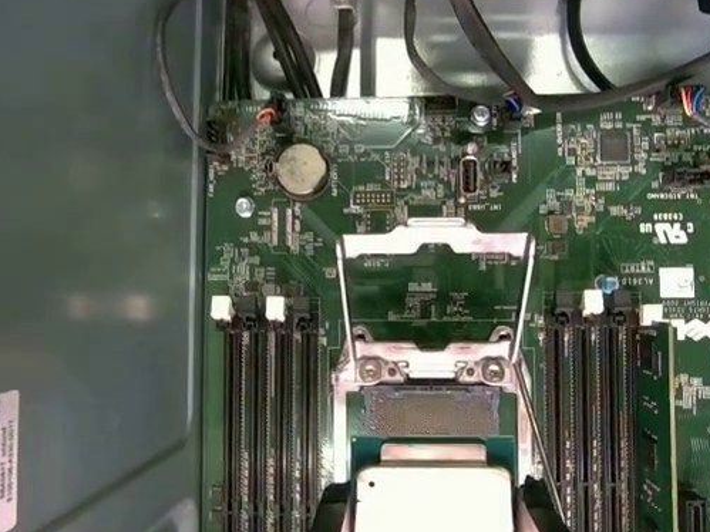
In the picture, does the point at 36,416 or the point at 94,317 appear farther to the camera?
the point at 94,317

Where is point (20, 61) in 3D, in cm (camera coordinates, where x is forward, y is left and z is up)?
(12.6, 7.3, 4.5)

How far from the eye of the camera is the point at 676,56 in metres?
0.226

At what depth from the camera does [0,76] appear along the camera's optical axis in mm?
120

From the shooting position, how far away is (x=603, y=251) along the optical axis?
0.212 metres

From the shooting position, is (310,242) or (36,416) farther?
(310,242)

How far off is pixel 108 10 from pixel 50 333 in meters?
0.092

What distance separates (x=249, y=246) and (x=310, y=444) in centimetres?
8.1

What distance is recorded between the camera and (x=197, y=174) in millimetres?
224

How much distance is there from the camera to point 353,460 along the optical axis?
0.504 ft

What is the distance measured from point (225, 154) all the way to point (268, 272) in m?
0.050

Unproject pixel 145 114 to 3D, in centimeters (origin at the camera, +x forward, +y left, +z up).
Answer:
(18.6, 6.8, 4.9)

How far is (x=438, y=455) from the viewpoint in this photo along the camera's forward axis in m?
0.154

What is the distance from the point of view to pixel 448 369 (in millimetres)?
210

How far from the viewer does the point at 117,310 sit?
16.8 centimetres

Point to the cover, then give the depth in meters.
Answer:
[431, 235], 0.172 meters

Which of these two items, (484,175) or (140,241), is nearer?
(140,241)

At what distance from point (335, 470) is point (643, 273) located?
0.141 metres
